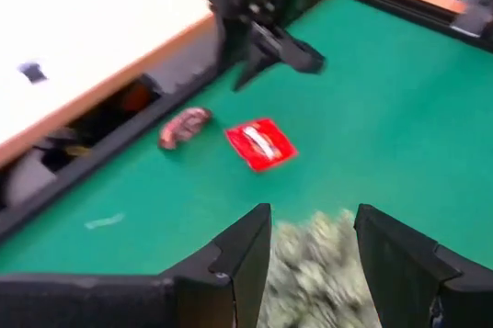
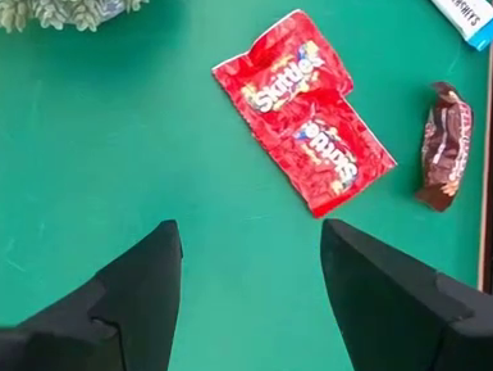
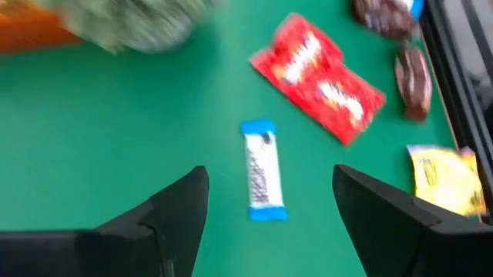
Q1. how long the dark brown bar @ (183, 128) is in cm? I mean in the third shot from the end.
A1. 8.5

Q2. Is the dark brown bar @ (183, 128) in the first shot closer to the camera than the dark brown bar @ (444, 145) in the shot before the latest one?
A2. nope

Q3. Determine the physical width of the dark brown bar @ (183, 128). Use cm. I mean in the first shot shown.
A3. 3.4

